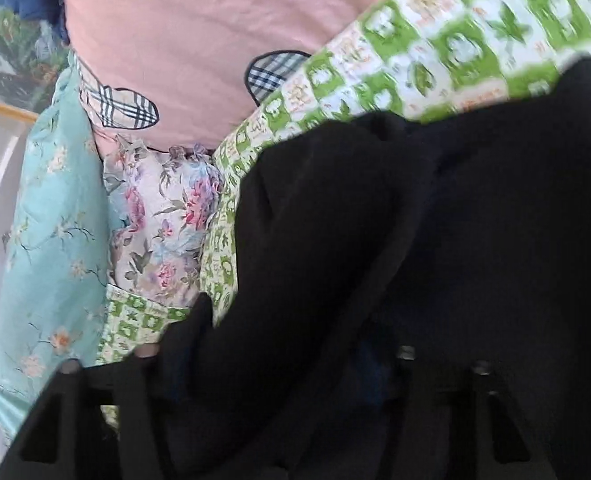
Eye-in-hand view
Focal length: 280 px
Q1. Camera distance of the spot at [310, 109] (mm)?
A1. About 243 millimeters

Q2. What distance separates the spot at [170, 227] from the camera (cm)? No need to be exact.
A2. About 50 centimeters

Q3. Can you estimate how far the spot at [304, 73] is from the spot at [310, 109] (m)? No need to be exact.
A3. About 0.04 meters

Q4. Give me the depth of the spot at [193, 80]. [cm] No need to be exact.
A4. About 28 centimeters

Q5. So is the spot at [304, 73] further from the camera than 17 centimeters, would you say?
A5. Yes

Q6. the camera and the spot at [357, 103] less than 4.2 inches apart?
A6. No

